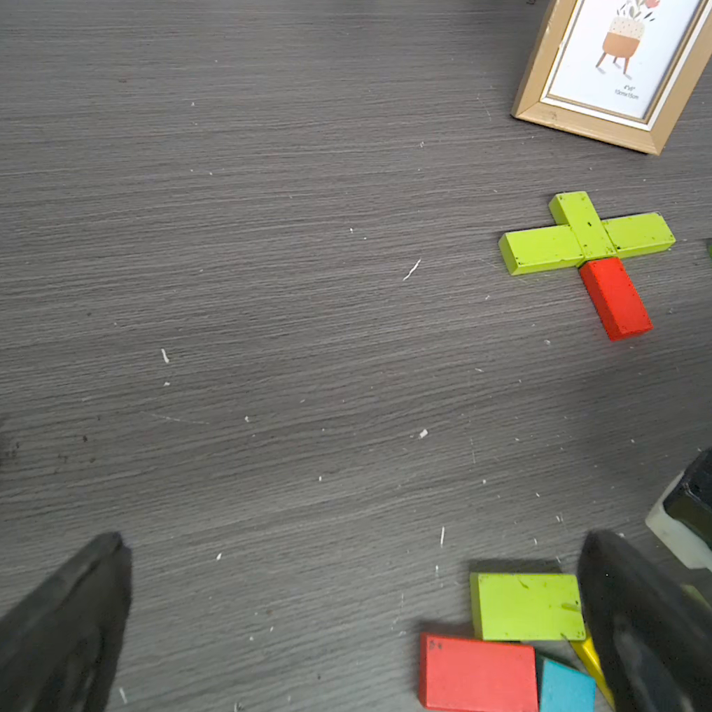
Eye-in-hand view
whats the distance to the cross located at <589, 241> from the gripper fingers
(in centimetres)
35.3 centimetres in a straight line.
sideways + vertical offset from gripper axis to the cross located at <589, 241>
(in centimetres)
It's 19.4 centimetres right and 4.4 centimetres down.
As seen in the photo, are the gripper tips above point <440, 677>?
Yes.
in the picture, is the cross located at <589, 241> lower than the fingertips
No.
